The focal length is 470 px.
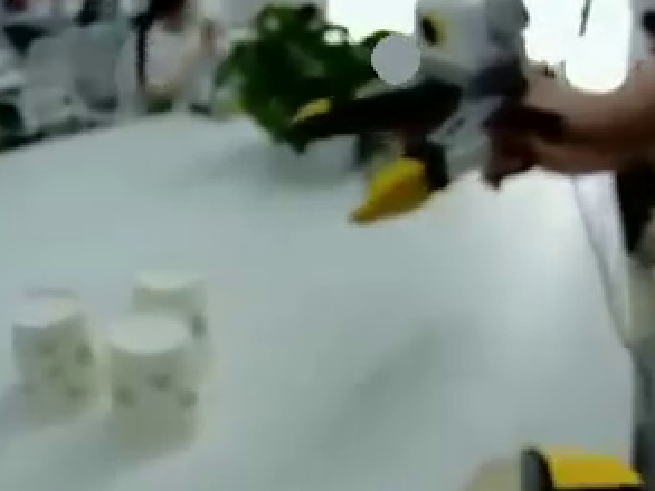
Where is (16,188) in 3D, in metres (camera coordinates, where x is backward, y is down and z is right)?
(-0.699, -0.104, -0.536)

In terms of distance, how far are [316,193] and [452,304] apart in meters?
0.35

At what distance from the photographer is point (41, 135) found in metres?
2.22

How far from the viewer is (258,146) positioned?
1.03 metres

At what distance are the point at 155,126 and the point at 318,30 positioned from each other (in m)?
0.59

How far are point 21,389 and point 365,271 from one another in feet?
1.27

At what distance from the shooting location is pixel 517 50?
286 millimetres

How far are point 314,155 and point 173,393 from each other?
0.61 metres

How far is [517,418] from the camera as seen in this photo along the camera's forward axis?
35.9 cm

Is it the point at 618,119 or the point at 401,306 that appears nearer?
the point at 618,119

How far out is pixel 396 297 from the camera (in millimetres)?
512

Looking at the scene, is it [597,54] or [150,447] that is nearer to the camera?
[150,447]

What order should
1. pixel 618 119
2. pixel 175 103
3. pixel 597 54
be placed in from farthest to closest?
pixel 597 54, pixel 175 103, pixel 618 119

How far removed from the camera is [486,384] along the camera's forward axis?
39.6 centimetres

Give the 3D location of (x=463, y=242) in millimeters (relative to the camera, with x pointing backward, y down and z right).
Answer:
(-667, -5, 197)

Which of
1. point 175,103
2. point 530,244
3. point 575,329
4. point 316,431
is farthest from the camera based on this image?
point 175,103

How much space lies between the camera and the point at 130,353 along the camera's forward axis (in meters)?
0.26

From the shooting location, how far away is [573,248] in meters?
0.70

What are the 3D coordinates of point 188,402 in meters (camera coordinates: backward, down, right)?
(-0.296, 0.106, -0.090)

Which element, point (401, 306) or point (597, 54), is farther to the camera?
point (597, 54)

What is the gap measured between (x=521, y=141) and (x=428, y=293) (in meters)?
0.25

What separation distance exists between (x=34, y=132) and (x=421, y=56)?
2.54m

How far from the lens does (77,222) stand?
0.60 metres
